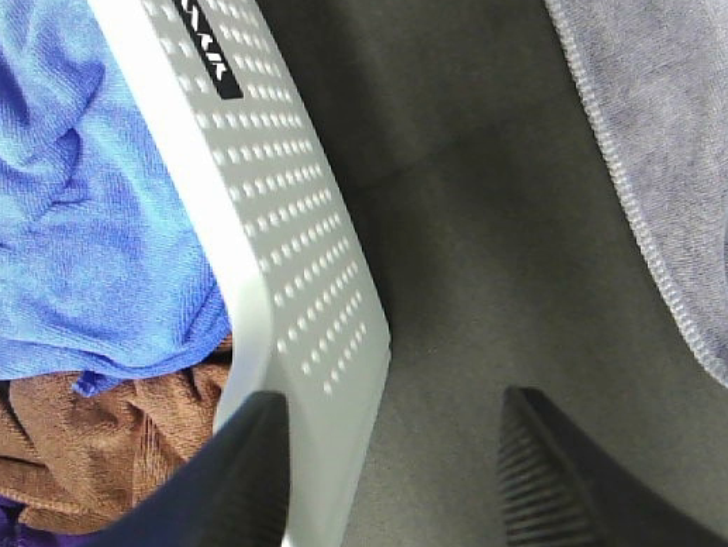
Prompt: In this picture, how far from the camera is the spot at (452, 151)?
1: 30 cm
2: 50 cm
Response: 1

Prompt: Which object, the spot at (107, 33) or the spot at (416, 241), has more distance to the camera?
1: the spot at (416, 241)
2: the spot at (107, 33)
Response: 1

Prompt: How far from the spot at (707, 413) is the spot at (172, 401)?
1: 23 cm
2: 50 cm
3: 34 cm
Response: 1

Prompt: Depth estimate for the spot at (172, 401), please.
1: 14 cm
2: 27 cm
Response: 2

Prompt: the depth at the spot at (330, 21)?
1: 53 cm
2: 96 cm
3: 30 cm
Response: 3

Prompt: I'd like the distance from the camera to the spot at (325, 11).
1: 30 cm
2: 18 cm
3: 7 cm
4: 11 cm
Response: 1

